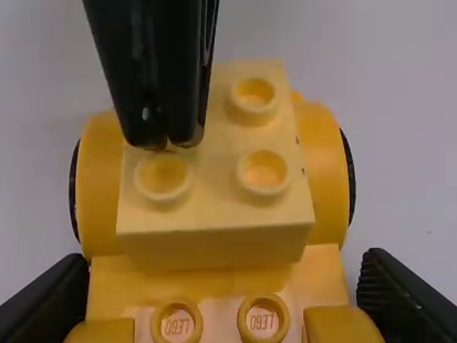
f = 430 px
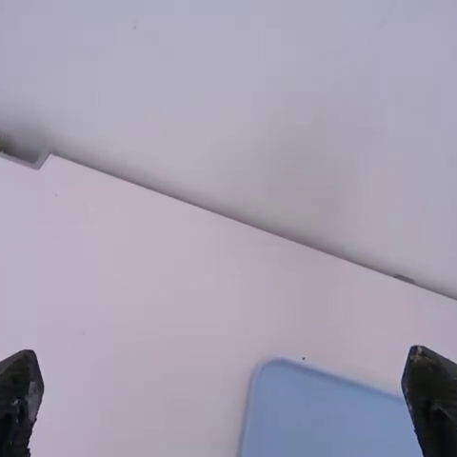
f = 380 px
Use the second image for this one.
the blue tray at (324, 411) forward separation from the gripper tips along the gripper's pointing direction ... 21.4 centimeters
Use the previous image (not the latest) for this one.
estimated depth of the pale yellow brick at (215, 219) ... 6.8 centimeters
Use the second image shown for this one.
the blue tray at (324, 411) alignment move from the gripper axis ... right by 11.4 centimeters, then down by 28.5 centimeters
